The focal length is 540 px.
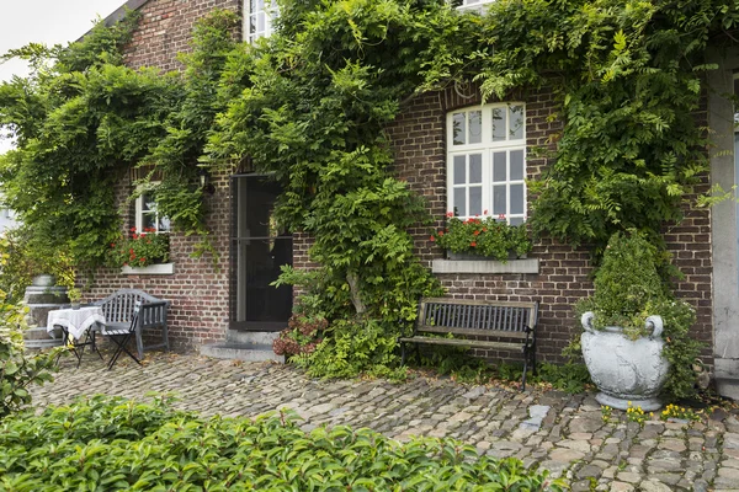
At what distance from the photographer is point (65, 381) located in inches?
255

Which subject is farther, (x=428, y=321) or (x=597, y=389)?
(x=428, y=321)

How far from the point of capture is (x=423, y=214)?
6.80 m

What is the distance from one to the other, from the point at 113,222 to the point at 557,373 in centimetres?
740

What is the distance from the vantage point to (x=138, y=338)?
750 centimetres

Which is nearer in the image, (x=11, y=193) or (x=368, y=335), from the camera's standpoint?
(x=368, y=335)

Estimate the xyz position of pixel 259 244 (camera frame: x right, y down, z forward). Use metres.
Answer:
(-1.77, -0.03, 8.59)

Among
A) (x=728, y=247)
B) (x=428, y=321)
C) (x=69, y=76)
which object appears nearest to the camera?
(x=728, y=247)

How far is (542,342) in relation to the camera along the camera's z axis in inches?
245

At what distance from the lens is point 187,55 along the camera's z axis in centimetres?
838

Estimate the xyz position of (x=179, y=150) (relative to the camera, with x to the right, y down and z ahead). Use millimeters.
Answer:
(-2838, -1423, 7984)

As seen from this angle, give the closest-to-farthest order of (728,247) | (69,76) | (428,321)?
(728,247), (428,321), (69,76)

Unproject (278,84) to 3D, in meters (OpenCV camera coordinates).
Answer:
(-1.16, -2.08, 6.88)

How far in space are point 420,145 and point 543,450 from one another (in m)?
4.15

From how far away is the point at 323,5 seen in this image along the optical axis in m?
7.01

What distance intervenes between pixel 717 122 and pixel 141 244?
319 inches

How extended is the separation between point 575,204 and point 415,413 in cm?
268

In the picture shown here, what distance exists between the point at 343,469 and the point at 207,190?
22.7 ft

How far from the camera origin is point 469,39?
20.8 ft

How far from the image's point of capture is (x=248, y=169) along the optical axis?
8211 mm

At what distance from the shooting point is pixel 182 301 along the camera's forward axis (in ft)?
28.2

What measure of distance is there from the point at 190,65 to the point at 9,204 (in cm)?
400

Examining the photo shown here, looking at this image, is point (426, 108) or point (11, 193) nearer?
point (426, 108)
